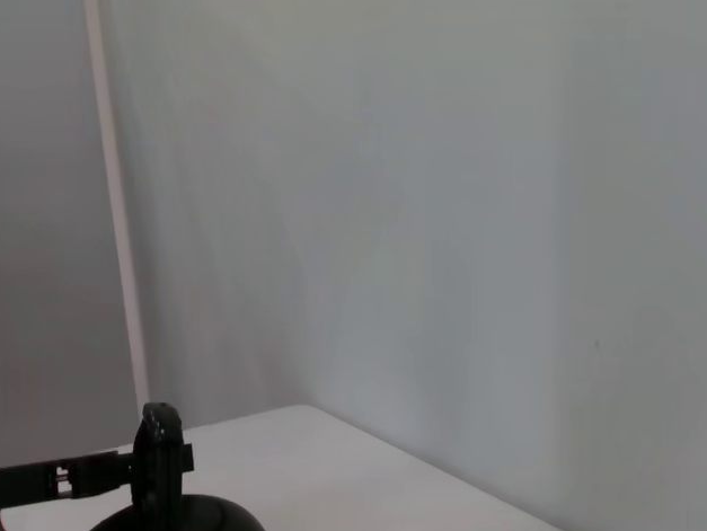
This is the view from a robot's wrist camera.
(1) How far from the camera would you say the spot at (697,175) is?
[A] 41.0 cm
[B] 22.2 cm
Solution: A
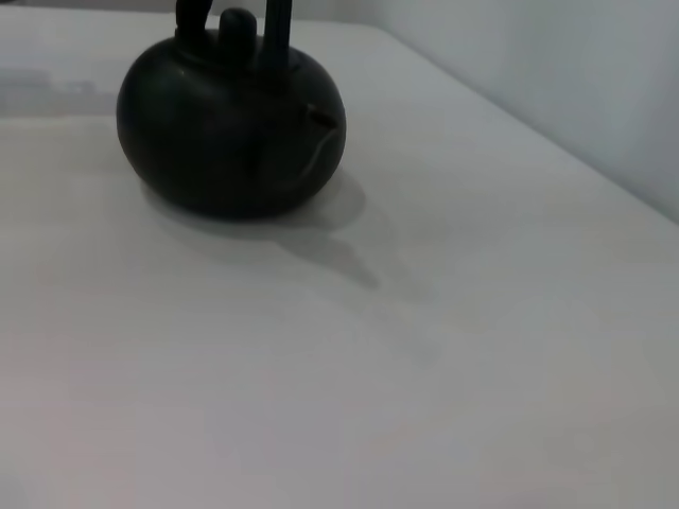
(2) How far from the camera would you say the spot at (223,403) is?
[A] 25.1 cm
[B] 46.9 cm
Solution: A
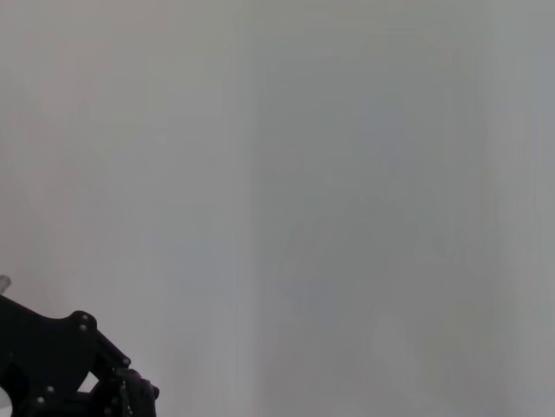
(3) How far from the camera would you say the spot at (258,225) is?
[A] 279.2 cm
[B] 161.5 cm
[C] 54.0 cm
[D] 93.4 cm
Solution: C
